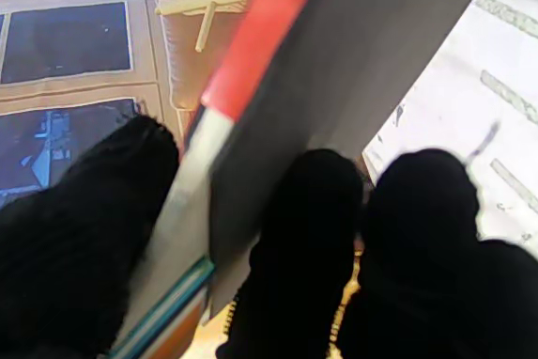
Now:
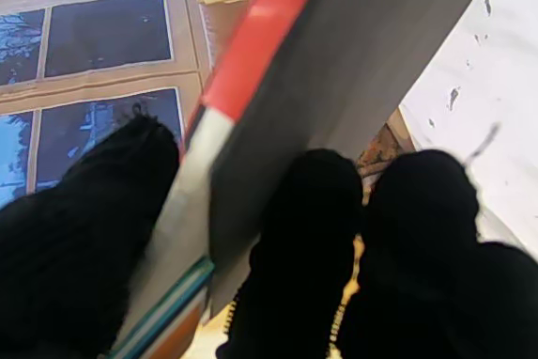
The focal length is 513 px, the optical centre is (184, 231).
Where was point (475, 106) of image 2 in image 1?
[418, 124]
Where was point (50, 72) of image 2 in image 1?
[6, 79]
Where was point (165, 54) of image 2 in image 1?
[125, 64]
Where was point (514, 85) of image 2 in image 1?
[451, 104]
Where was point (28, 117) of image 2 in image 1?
out of view
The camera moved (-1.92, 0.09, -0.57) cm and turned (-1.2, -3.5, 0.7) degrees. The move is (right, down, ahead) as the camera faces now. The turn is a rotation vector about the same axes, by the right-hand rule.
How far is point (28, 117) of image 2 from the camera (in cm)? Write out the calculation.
Match in image 1: out of view, so can't triangulate
Depth ≈ 80.2 cm
